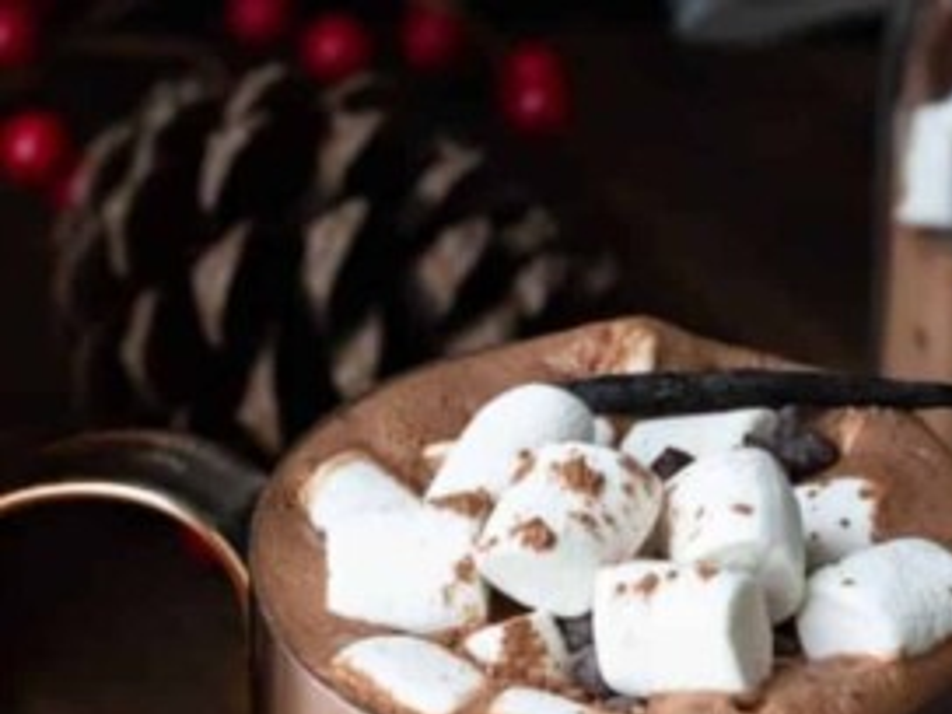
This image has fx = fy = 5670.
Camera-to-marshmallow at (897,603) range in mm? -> ~625 mm
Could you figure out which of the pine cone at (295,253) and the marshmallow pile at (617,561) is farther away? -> the pine cone
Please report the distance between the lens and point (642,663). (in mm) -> ~620 mm
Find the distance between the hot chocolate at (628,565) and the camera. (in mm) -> ~628 mm
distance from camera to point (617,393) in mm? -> ~654 mm
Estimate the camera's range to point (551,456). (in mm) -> ~631 mm
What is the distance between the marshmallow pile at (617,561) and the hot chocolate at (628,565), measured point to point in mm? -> ~3 mm
